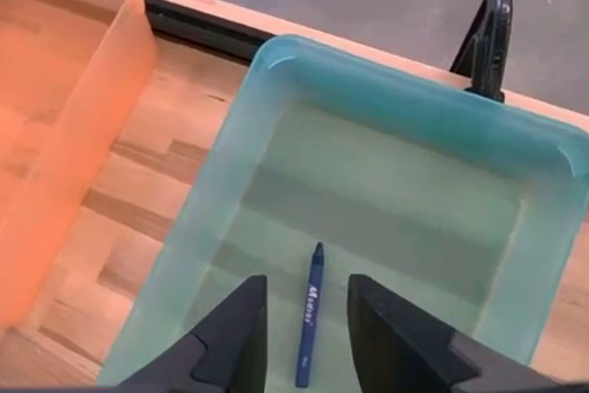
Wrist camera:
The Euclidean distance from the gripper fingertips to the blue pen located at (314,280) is 6.9 in.
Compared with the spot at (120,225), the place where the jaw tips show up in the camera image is lower.
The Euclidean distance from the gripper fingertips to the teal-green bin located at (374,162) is 8.1 in.
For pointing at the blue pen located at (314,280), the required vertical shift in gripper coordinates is down.
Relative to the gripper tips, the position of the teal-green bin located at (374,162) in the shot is higher.
